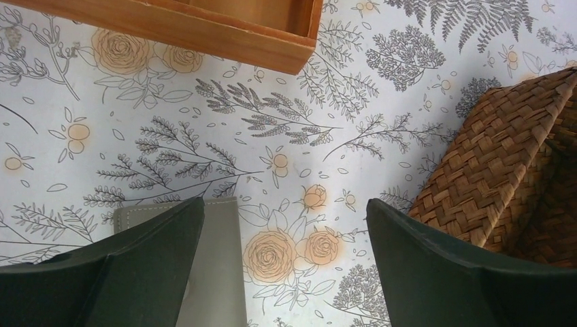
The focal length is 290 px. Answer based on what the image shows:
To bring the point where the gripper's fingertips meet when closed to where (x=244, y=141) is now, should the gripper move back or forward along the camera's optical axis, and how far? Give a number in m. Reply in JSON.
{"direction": "forward", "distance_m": 0.068}

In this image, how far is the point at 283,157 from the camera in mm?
223

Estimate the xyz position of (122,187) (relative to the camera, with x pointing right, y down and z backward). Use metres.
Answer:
(-0.114, 0.014, -0.198)

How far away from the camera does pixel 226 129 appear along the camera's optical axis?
21.4 cm

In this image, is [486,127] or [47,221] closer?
[47,221]

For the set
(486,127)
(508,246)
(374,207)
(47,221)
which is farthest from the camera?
(508,246)

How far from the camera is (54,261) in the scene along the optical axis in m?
0.073

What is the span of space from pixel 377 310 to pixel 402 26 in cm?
23.8

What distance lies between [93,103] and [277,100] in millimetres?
127

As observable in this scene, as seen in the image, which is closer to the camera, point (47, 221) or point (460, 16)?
point (47, 221)

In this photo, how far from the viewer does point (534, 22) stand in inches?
11.10

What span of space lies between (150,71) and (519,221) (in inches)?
13.19

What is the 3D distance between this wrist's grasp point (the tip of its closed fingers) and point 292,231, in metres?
0.079

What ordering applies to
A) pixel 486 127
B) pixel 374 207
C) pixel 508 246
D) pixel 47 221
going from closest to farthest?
pixel 374 207, pixel 47 221, pixel 486 127, pixel 508 246

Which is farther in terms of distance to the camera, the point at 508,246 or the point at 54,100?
the point at 508,246

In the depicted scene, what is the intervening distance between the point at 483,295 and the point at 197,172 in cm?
18.4

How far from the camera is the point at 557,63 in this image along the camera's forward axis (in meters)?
0.286

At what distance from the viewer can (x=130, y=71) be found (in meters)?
0.202

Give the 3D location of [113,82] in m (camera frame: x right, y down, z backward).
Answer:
(-0.121, -0.058, -0.199)

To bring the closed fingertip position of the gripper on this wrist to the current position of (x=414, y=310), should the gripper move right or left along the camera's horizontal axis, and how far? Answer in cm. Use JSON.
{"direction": "right", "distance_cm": 4.3}

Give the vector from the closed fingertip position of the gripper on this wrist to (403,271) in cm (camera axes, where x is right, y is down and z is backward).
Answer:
(4.3, 1.9, 4.5)

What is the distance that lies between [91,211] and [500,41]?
0.371 m

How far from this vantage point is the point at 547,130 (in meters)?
0.179

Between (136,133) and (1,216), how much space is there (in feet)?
0.310

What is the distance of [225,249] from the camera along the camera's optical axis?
20.6cm

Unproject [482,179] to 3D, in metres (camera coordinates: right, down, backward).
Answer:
(0.131, 0.009, -0.197)

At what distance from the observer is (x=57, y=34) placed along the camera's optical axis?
192 mm
